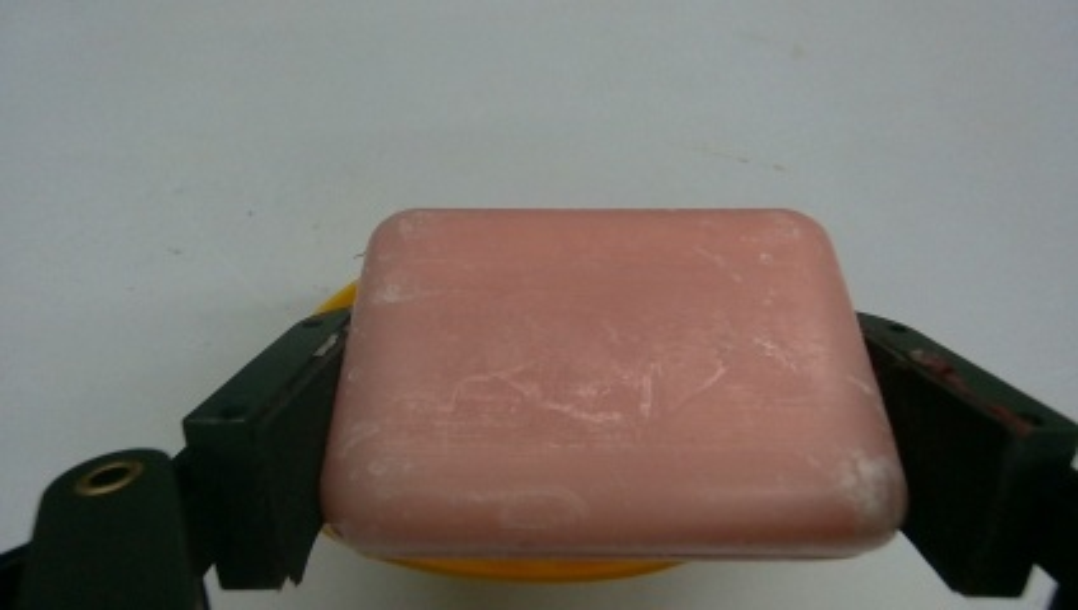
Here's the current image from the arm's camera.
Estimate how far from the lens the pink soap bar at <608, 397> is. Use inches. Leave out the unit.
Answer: 2.7
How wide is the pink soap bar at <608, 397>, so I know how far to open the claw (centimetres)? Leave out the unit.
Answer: 4.7
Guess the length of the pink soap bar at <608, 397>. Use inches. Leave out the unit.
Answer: 2.8
